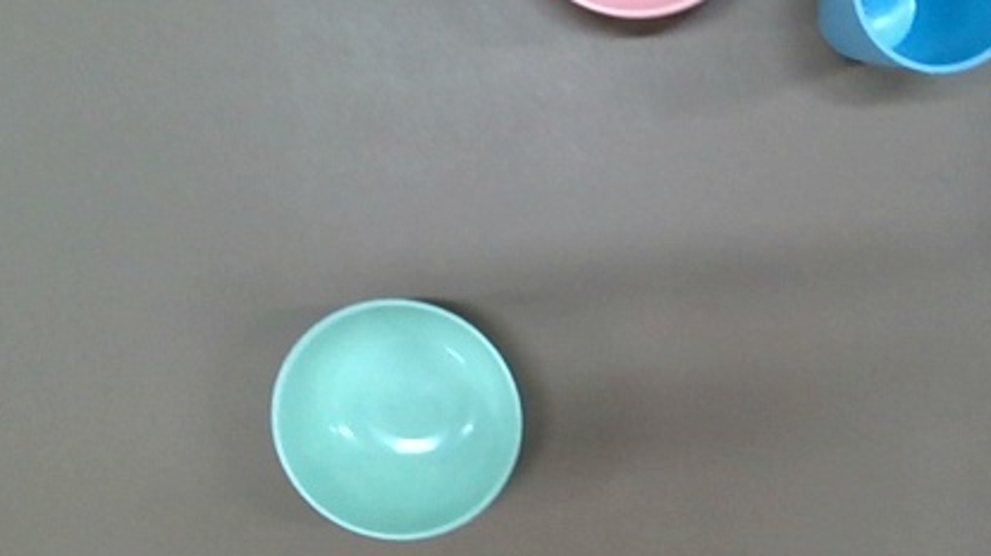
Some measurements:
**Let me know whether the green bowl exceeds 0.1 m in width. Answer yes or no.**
Yes.

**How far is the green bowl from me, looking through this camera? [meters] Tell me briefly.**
Depth: 0.546 m.

